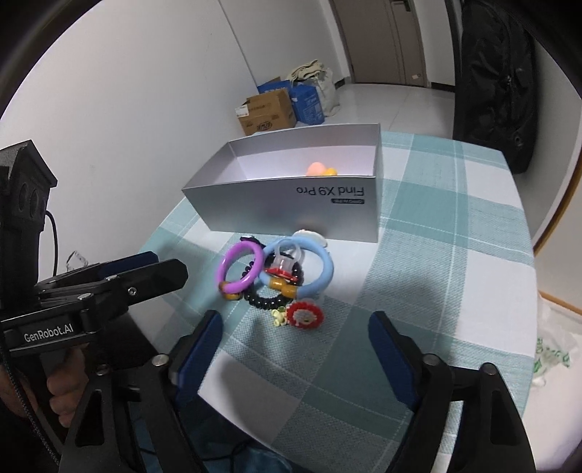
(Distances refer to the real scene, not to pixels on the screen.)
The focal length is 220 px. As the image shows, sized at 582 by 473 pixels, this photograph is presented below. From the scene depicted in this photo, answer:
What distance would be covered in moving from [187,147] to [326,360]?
1.11 metres

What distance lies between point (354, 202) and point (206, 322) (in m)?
0.12

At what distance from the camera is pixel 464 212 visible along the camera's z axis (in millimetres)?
160

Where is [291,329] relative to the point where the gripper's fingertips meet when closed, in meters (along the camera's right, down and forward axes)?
(-0.005, 0.015, 0.018)

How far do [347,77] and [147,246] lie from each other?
2.61 metres

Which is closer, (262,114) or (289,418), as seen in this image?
(289,418)

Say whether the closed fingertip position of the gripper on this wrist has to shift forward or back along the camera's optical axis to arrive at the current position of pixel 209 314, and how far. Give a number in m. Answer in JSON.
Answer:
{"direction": "back", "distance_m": 0.029}

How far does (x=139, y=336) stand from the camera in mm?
176

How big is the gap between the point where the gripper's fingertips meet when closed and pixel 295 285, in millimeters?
33

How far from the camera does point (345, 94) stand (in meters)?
1.68

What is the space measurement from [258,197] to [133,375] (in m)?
0.15

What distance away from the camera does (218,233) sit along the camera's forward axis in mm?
233

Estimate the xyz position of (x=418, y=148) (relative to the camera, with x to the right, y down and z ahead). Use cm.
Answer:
(15.6, -13.4, 23.6)

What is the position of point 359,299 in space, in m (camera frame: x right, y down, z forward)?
(0.042, 0.032, 0.146)

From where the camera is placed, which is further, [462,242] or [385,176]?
[385,176]

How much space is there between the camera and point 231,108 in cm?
101.5

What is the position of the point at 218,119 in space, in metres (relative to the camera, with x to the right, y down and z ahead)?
(-0.417, -0.704, 0.978)

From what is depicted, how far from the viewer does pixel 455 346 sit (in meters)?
0.10

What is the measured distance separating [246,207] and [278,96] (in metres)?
1.03

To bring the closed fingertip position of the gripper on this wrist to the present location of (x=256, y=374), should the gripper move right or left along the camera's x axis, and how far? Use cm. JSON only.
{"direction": "left", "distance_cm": 2.8}

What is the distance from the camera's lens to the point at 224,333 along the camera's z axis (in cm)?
15.8

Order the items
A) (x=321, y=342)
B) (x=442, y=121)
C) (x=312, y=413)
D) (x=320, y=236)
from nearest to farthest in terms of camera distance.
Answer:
1. (x=312, y=413)
2. (x=321, y=342)
3. (x=320, y=236)
4. (x=442, y=121)

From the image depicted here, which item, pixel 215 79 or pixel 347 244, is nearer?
pixel 347 244

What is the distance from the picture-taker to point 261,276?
0.16 m

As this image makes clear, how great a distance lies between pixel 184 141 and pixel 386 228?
3.497 feet

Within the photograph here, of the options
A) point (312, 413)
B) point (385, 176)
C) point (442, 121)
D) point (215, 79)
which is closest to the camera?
point (312, 413)

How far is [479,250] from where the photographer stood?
5.29 inches
